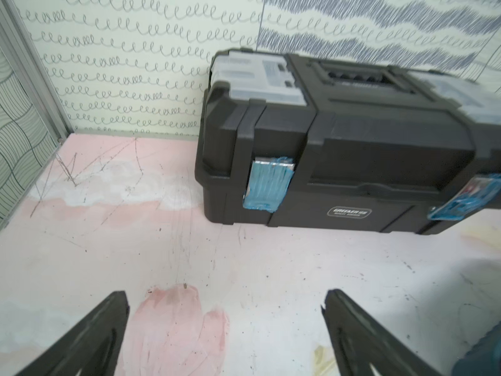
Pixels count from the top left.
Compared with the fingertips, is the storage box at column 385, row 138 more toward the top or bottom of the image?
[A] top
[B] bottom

A

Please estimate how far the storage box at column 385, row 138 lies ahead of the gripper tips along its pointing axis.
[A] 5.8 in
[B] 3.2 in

A

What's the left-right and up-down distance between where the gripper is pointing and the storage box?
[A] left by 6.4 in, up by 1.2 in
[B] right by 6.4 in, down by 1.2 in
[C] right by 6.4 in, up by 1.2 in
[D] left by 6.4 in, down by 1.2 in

C

